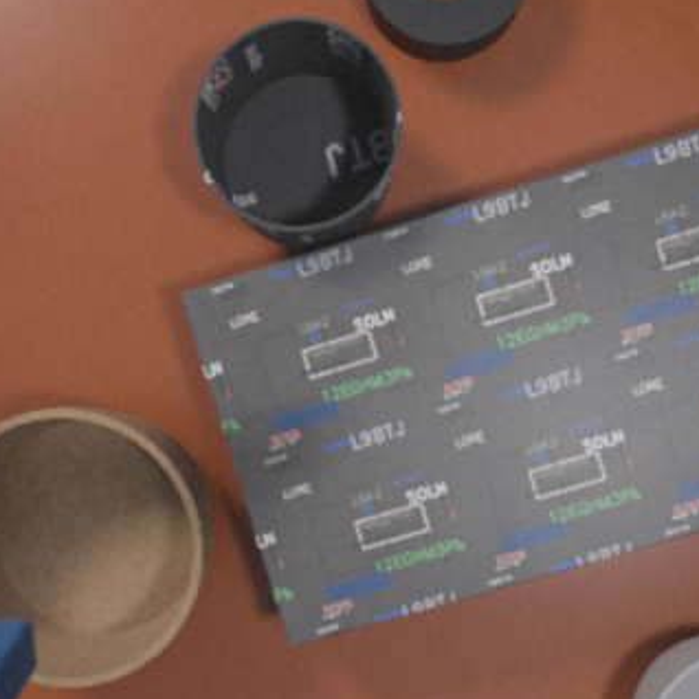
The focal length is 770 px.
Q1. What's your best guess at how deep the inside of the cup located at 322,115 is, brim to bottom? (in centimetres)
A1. approx. 4.9 cm

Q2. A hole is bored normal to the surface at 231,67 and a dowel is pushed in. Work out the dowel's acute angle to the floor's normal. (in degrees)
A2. approx. 89°

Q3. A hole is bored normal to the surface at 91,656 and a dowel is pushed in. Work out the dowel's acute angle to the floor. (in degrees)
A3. approx. 5°

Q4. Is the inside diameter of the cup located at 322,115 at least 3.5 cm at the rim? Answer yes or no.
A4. yes

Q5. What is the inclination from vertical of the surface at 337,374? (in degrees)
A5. approx. 90°

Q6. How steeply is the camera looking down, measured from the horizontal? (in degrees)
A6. approx. 89°

